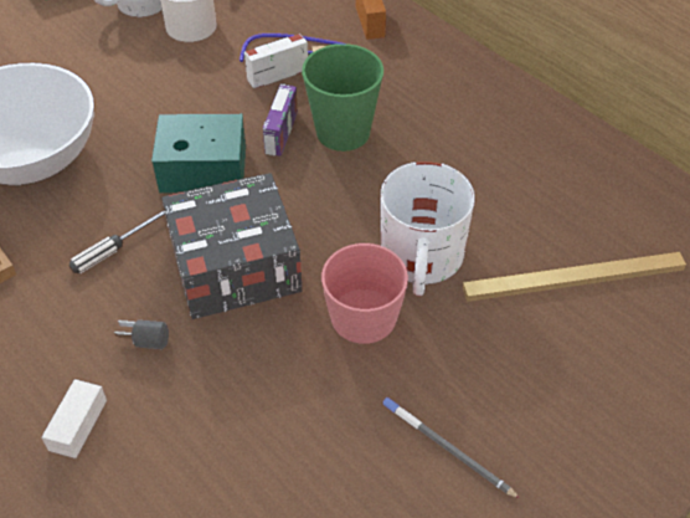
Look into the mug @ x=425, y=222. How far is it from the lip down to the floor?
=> about 0.079 m
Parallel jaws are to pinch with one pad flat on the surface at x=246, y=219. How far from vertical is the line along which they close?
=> about 0 degrees
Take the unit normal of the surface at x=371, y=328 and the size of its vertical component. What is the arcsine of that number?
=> about 8 degrees
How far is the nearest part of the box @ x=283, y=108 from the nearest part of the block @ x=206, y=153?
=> about 0.022 m
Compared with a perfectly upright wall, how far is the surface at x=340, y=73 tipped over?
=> about 8 degrees
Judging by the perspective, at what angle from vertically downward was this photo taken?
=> about 39 degrees
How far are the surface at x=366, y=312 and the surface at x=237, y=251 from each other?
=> about 0.139 m
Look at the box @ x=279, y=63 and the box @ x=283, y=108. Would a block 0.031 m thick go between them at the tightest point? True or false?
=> true
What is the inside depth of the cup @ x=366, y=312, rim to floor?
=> about 0.060 m
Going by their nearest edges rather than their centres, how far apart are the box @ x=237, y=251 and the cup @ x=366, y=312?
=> about 0.028 m
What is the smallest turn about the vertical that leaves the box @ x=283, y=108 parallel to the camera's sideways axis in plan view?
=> about 77 degrees
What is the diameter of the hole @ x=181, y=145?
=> about 0.018 m
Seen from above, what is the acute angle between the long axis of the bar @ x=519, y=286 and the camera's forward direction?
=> about 80 degrees
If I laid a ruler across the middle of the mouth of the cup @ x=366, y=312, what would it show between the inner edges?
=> about 0.076 m
